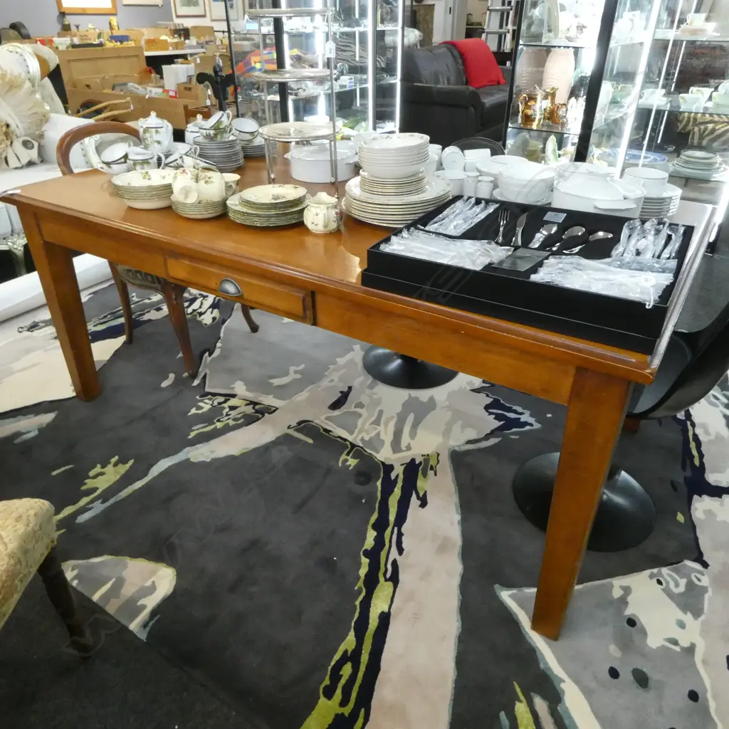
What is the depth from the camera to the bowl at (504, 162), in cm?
193.5
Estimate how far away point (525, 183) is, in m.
1.769
